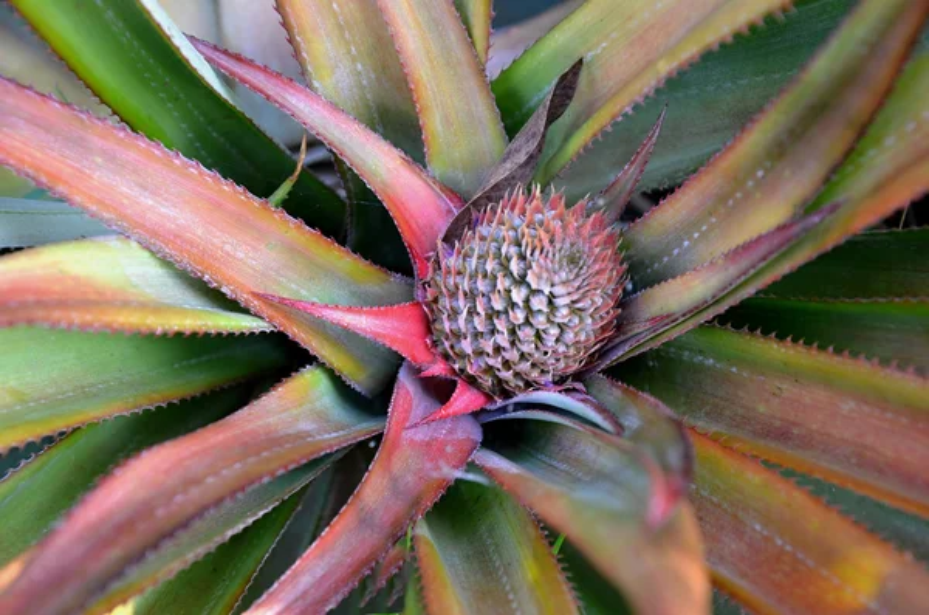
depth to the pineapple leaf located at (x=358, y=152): 39.0 centimeters
